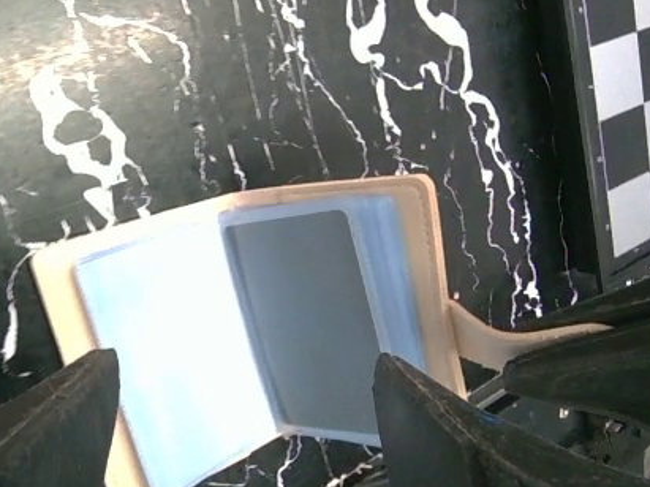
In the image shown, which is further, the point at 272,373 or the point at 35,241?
the point at 272,373

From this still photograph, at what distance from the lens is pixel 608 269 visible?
0.339 metres

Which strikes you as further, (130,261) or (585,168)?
(585,168)

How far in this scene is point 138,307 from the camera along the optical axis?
0.709 feet

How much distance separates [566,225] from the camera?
0.347m

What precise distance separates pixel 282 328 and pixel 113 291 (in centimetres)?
6.5

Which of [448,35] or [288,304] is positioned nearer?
[288,304]

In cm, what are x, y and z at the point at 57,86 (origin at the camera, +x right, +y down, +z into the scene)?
(-8.9, -5.3, 20.2)

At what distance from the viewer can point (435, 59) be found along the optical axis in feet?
0.958

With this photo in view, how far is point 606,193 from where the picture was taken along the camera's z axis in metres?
0.333

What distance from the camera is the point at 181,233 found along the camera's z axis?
225mm

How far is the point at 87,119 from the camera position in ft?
0.683

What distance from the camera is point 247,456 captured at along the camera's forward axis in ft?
0.825

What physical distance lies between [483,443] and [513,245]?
0.823 ft

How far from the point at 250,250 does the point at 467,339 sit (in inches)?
3.34

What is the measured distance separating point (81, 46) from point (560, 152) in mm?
243

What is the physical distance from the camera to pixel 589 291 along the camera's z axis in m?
0.365

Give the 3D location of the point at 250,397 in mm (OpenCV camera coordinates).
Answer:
(-30, 62, 243)

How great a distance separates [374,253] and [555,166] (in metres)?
0.180

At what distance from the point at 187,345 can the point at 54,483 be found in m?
0.131

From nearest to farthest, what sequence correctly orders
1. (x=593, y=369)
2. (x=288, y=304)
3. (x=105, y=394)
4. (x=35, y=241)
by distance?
(x=105, y=394) < (x=593, y=369) < (x=35, y=241) < (x=288, y=304)

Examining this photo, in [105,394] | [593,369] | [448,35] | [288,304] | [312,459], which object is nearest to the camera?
[105,394]

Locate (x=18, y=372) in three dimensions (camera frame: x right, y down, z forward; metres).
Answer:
(-0.105, 0.044, 0.199)
